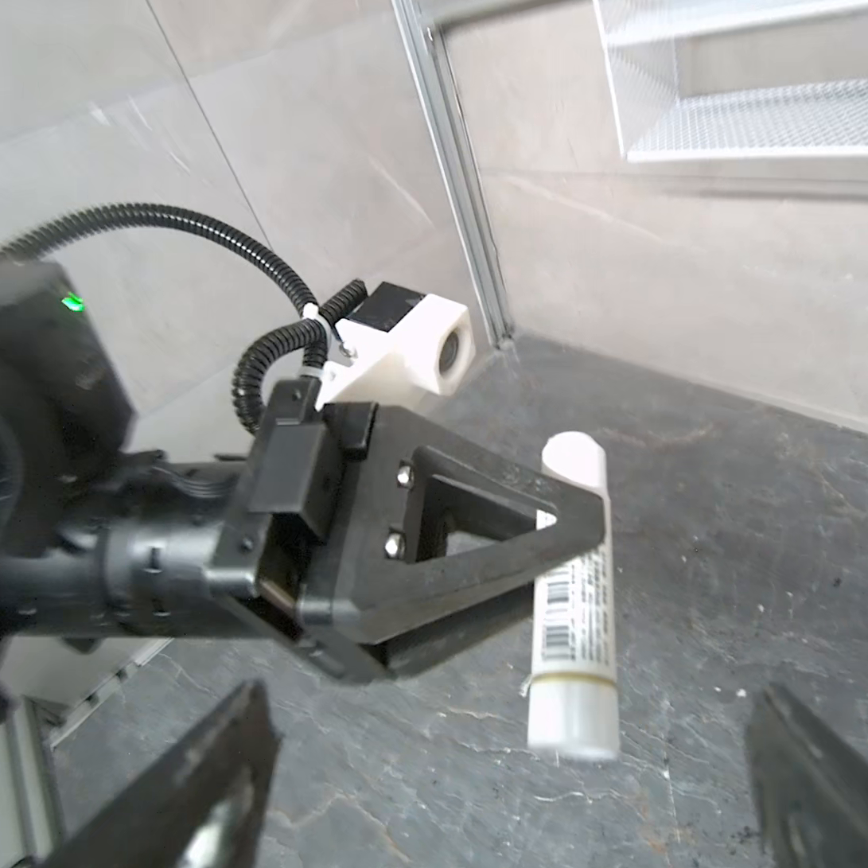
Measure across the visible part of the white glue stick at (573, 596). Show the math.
Real size: about 2.3 cm
Edge pixels: (535, 596), (613, 596)
Size in pixels = 613 - 535 = 78 px
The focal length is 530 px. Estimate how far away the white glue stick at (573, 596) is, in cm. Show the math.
Distance = focal length * real size / size in pixels = 530 * 2.3 / 78 = 15.6 cm
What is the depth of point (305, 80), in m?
0.607
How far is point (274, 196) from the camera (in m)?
0.613
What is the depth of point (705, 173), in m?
0.545
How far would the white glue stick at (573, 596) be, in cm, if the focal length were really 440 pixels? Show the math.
Distance = focal length * real size / size in pixels = 440 * 2.3 / 78 = 13.0 cm
